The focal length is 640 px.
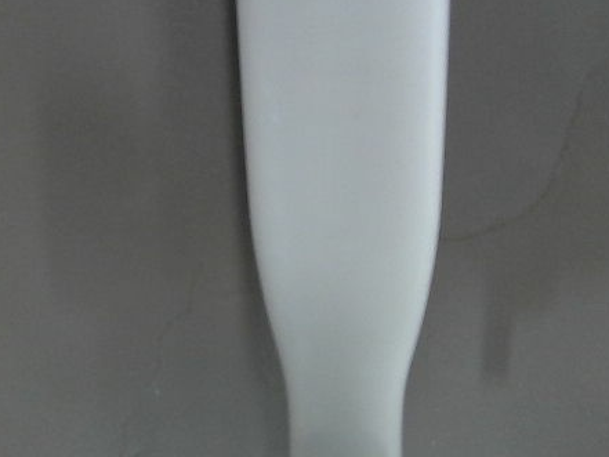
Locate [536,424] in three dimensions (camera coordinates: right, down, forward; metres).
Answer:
(0.070, 0.059, 0.196)

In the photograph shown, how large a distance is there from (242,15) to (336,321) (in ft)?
0.261

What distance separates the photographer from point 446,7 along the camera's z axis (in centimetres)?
15.3

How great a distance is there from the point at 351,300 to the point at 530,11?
0.086 metres

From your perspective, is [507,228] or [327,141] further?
[507,228]

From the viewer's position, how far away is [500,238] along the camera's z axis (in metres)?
0.179

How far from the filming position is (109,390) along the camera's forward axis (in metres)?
0.195

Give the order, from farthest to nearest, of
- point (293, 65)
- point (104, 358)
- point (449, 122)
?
point (104, 358), point (449, 122), point (293, 65)

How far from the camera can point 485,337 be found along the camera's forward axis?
18.8 centimetres

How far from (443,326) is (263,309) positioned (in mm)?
53

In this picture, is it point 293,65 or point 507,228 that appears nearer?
point 293,65

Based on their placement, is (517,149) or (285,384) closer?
(517,149)

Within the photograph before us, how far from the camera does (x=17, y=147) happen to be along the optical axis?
0.173m

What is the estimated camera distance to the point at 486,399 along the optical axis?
0.194m

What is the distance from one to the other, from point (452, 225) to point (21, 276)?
4.87 inches

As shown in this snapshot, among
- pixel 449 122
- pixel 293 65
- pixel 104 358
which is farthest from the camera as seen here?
pixel 104 358

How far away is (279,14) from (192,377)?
0.109m

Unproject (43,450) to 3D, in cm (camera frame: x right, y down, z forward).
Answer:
(-8.1, 6.9, 20.3)

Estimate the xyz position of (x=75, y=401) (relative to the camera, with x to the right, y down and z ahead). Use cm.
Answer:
(-7.0, 5.2, 19.7)

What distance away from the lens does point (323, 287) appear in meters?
0.162

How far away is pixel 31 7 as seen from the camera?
16.2 cm

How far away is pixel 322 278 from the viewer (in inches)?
6.36

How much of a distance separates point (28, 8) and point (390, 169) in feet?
0.335
